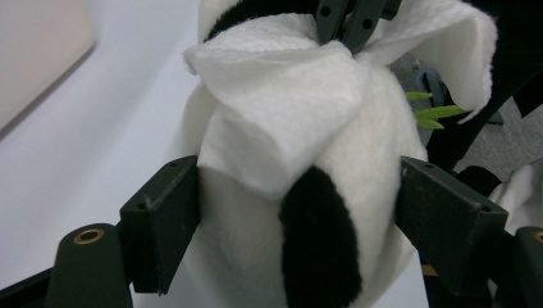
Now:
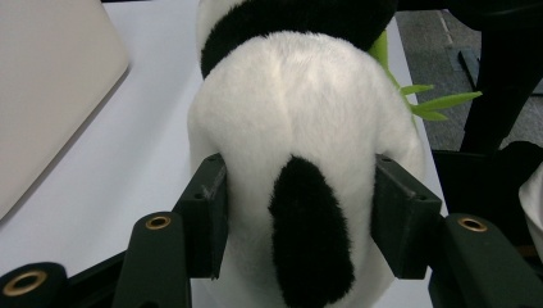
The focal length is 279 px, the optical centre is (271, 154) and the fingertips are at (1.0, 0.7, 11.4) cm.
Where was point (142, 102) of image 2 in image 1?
[107, 86]
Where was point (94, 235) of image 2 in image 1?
[31, 237]
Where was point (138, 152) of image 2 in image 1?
[97, 142]
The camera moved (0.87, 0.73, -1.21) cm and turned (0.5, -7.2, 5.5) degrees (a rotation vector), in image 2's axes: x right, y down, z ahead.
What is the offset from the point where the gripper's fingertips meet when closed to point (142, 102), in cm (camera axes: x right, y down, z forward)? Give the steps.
Same point in image 1: (107, 86)
Lens distortion: small
Without the rotation = (107, 86) rotated by (-0.5, 7.2, -5.5) degrees = (146, 106)
Parallax in x = 146 - 142 = 4 px, too small to triangulate
Estimated depth ≈ 29.8 cm
Right of the camera = (x - centre x) · depth / focal length = (142 - 271) · 29.8 / 279 = -13.8 cm
Down from the camera = (y - centre y) · depth / focal length = (102 - 154) · 29.8 / 279 = -5.6 cm
Offset = (right, down, depth) - fingertips = (-13.8, -5.6, 29.8) - (1.0, 0.7, 11.4) = (-14.8, -6.3, 18.4) cm
Would the fingertips close on that exact spot? no
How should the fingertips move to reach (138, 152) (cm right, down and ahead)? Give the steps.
Same point in image 1: (97, 142)
Lens distortion: small
Without the rotation = (97, 142) rotated by (-0.5, 7.2, -5.5) degrees = (142, 159)
Parallax in y = 159 - 152 = 7 px, too small to triangulate
Estimated depth ≈ 25.6 cm
Right of the camera = (x - centre x) · depth / focal length = (138 - 271) · 25.6 / 279 = -12.2 cm
Down from the camera = (y - centre y) · depth / focal length = (152 - 154) · 25.6 / 279 = -0.2 cm
Offset = (right, down, depth) - fingertips = (-12.2, -0.2, 25.6) - (1.0, 0.7, 11.4) = (-13.2, -0.9, 14.2) cm
Would the fingertips close on that exact spot? no
